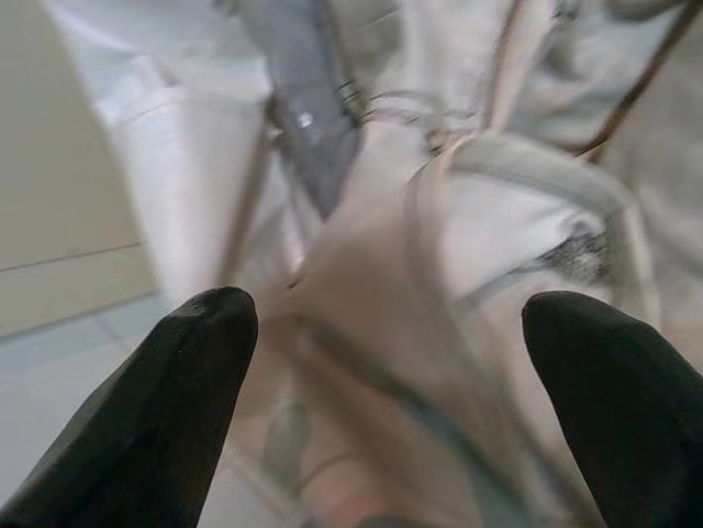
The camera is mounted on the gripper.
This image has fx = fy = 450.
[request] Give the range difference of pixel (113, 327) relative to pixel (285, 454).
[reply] 19.2 cm, approximately.
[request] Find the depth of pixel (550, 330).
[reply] That's 9.3 cm.
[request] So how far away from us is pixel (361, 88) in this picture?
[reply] Its depth is about 18.1 cm.
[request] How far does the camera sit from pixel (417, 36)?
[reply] Somewhere near 14.1 cm.
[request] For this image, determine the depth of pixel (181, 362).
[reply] Around 6.8 cm.
